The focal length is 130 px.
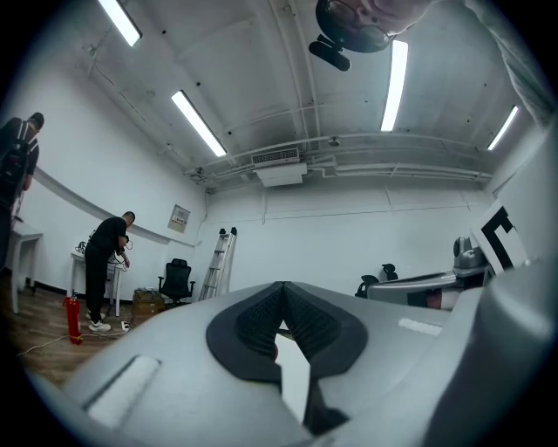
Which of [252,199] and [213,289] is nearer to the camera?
[213,289]

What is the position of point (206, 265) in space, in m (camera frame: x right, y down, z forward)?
(-1.516, 0.883, 2.404)

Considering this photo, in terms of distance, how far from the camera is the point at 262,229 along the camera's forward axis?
2.434 meters

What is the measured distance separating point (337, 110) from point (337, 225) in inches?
71.96

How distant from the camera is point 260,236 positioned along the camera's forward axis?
2.396 metres

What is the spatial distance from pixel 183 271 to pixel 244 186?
7.112ft

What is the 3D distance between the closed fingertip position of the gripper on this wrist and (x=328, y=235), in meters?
2.157

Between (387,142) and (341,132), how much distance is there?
0.938 m

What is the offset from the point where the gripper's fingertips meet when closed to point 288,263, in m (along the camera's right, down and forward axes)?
(0.111, 0.614, 1.988)

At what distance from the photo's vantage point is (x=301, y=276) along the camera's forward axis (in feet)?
6.470

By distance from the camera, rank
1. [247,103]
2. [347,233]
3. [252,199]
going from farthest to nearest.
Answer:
1. [252,199]
2. [347,233]
3. [247,103]

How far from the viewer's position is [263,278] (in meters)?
2.091

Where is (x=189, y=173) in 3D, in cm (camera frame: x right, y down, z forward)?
(-192.4, -103.8, 237.0)

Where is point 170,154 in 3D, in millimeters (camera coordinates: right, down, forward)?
(-2134, -1323, 1942)

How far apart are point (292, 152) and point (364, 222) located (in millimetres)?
1644

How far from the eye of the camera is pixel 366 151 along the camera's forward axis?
1.896m

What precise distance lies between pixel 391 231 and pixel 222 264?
2.971 metres

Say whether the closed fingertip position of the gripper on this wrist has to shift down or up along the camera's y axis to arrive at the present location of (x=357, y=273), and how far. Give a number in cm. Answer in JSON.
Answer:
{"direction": "down", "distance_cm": 72.5}

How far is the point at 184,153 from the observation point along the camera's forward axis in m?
2.083

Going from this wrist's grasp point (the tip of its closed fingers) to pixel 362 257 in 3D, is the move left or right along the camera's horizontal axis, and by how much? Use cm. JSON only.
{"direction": "right", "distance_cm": 125.9}

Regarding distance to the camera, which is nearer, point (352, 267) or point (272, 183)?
point (352, 267)

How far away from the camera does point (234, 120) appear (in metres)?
1.661

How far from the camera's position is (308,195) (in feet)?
8.173

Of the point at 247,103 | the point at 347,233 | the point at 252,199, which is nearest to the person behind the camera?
the point at 247,103

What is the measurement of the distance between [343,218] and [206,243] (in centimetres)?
278.5

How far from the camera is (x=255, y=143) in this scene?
210.6cm

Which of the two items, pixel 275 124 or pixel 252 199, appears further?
pixel 252 199
